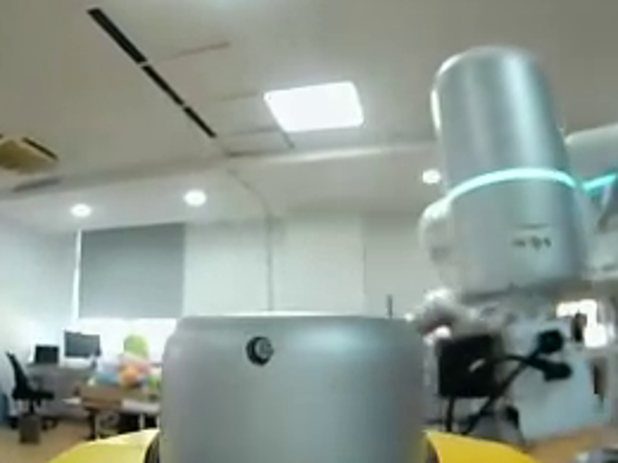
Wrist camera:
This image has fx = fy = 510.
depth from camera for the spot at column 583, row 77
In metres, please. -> The camera depth at the spot at column 583, row 77 is 3.02 m.
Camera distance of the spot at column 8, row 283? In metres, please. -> Along the camera's viewing axis, the spot at column 8, row 283 is 5.09 m out.
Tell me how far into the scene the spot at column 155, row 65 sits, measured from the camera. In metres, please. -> The distance from the camera to the spot at column 155, row 65 comes out to 2.80 m.
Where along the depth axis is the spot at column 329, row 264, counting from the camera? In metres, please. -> The spot at column 329, row 264 has a depth from the camera of 5.34 m.
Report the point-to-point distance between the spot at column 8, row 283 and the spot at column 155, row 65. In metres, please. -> Measured in 3D, the distance from the spot at column 8, row 283 to the spot at column 155, row 65 is 3.80 m.
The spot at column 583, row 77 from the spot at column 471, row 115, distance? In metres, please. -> The vector from the spot at column 583, row 77 to the spot at column 471, row 115 has a length of 3.38 m.
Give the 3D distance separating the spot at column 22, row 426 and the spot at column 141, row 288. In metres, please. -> distance from the spot at column 22, row 426 to the spot at column 141, row 288 is roughly 2.13 m
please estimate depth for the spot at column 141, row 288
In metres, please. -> From the viewpoint of this photo, the spot at column 141, row 288 is 5.56 m away.
